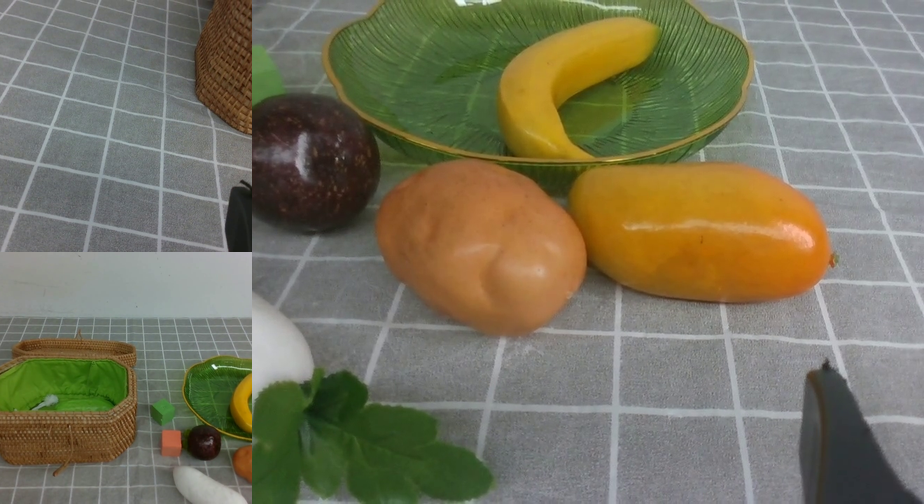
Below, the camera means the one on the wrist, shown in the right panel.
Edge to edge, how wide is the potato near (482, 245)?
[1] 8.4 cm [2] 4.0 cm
1
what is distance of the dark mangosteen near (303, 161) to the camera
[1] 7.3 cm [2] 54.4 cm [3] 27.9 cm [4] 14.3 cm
3
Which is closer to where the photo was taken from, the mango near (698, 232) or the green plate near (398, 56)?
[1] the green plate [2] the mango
2
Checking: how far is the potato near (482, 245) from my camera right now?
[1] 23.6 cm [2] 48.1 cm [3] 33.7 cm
1
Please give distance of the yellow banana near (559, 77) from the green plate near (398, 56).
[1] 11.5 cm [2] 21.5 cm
1
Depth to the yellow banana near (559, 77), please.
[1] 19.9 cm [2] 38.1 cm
2
